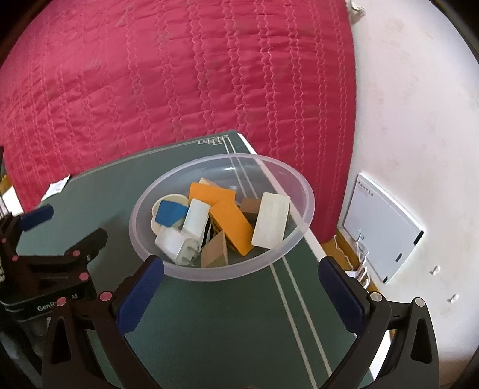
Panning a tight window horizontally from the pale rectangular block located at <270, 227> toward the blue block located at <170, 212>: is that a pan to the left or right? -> Left.
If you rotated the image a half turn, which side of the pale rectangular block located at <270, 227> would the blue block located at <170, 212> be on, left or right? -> Right.
